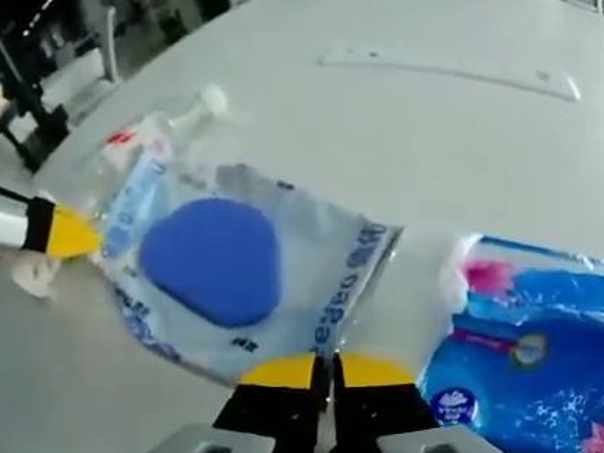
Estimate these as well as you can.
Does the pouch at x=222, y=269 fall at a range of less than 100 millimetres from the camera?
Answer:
no
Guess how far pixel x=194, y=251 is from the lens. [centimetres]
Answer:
I'd estimate 18.1 centimetres.
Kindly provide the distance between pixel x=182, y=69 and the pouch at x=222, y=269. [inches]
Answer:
I get 16.7 inches.
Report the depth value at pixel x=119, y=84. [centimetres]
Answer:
116.5 centimetres or so.
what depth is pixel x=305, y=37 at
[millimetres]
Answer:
Looks like 390 millimetres.
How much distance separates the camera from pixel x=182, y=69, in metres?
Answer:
0.442 metres, roughly.
